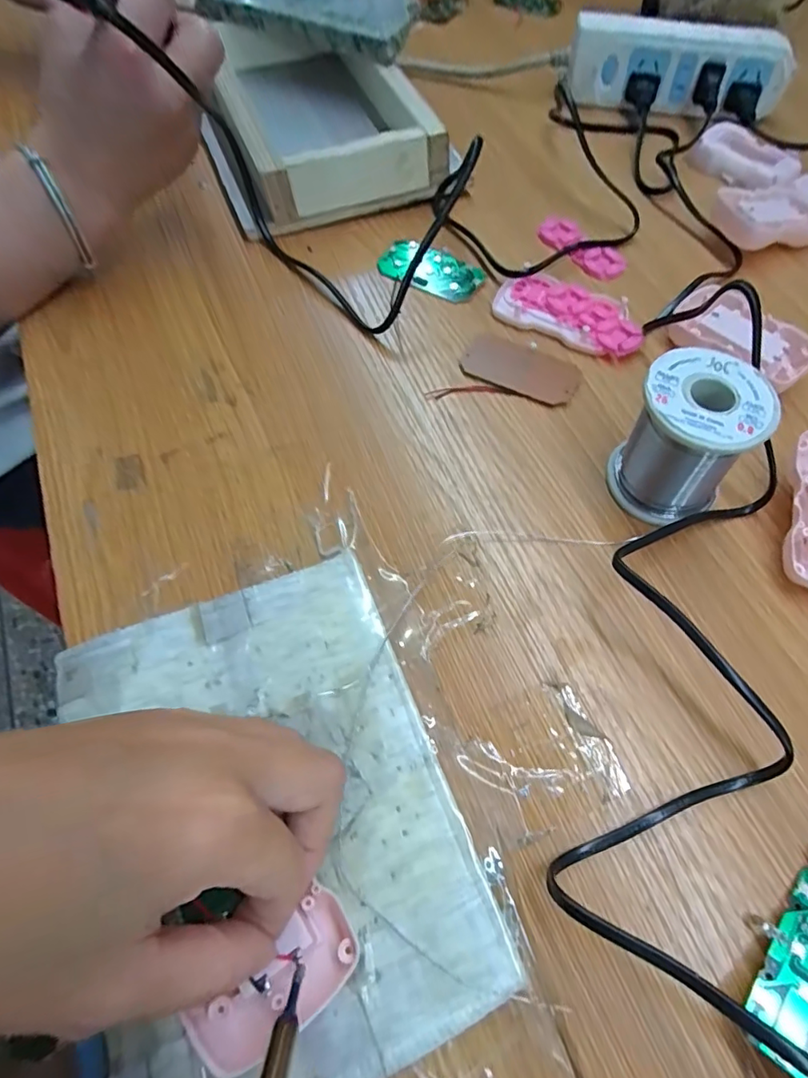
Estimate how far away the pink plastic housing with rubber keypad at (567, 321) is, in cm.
34.5
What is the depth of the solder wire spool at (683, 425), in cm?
26.7
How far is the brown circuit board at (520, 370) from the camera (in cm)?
32.8
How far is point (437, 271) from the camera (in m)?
0.358
